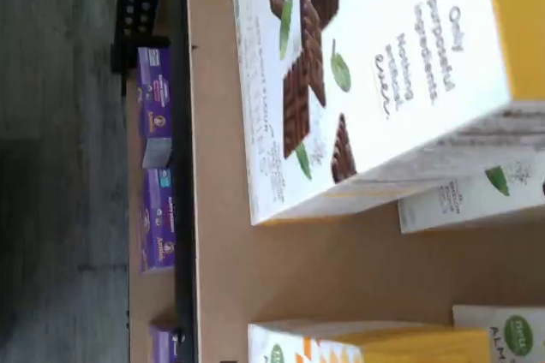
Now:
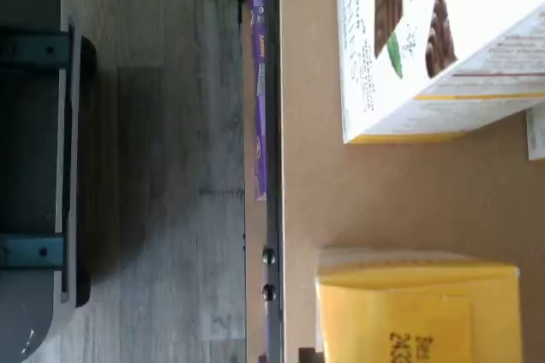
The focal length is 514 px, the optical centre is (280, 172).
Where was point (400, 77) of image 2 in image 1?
[309, 178]
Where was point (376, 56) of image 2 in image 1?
[285, 158]
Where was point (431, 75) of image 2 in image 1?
[336, 181]
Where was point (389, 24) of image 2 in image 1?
[297, 135]
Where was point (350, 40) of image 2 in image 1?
[259, 139]
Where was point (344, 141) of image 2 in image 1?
[253, 222]
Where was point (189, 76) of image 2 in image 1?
[69, 148]
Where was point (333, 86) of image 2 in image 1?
[241, 174]
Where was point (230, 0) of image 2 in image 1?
[113, 74]
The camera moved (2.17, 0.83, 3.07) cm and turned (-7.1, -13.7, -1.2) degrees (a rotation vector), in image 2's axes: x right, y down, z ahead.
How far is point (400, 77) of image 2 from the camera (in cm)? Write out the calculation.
Match in image 1: (309, 178)
Lens distortion: small
Corrected for the turn = (309, 178) rotated by (7.1, 13.7, 1.2) degrees = (438, 115)
Disparity in x = 438 - 400 = 38 px
Pixels from centre = 438 - 280 = 158 px
Depth = (focal length * move right - pixels from centre * move ahead) / disparity = (514 * 2.17 - 158 * 3.07) / 38 = (1115.38 - 485.06) / 38 = 630.32 / 38 = 16.6 cm
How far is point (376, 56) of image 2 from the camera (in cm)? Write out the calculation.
Match in image 1: (285, 158)
Lens distortion: small
Corrected for the turn = (285, 158) rotated by (7.1, 13.7, 1.2) degrees = (413, 93)
Disparity in x = 413 - 376 = 37 px
Pixels from centre = 413 - 280 = 133 px
Depth = (focal length * move right - pixels from centre * move ahead) / disparity = (514 * 2.17 - 133 * 3.07) / 37 = (1115.38 - 408.31) / 37 = 707.07 / 37 = 19.1 cm
